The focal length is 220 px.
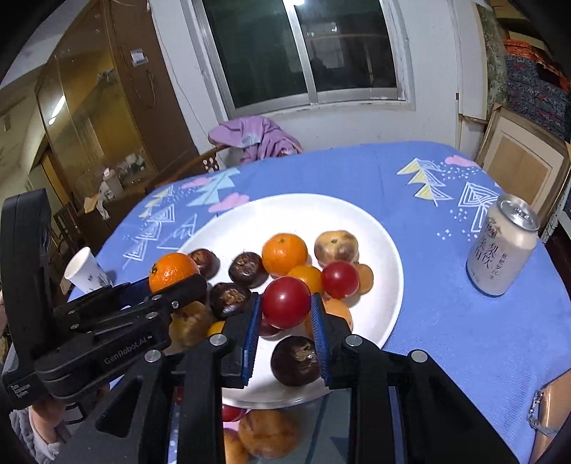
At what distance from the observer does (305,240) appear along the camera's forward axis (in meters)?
0.266

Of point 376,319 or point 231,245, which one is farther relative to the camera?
point 231,245

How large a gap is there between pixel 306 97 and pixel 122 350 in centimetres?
139.8

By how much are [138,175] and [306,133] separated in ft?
3.435

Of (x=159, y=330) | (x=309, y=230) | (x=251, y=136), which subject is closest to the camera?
(x=159, y=330)

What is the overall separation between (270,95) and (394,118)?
75.2 cm

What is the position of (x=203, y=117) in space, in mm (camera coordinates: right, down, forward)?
(-525, -788, 1147)

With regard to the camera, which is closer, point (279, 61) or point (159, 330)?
point (159, 330)

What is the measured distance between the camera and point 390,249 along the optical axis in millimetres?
192

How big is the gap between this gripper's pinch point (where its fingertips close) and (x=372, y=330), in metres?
0.077

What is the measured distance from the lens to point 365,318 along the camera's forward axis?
0.172m

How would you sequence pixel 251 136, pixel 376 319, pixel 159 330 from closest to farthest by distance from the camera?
pixel 159 330 < pixel 376 319 < pixel 251 136

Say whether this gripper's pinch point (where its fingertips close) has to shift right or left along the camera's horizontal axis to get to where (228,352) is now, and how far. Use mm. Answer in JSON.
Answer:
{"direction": "left", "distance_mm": 23}

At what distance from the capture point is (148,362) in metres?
0.060

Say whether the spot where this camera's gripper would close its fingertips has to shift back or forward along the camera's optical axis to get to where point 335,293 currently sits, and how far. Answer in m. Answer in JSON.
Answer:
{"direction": "forward", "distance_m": 0.041}

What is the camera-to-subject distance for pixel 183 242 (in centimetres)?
33.9

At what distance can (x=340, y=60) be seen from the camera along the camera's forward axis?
900 millimetres

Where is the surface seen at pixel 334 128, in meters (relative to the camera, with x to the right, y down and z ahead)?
(0.267, -0.649, 1.104)

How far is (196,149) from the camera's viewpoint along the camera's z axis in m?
1.295

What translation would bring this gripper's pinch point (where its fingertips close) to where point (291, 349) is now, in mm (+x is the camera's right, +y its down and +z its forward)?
(2, 41, 19)

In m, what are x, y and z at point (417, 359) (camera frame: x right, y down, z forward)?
(0.048, 0.043, 0.062)

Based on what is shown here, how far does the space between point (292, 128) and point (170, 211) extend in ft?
3.215

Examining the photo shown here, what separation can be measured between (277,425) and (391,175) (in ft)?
1.236

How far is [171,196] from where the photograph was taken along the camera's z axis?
0.501 metres

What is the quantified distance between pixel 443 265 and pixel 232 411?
0.815 ft

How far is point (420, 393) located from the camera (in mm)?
47

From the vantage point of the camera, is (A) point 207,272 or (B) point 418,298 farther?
(A) point 207,272
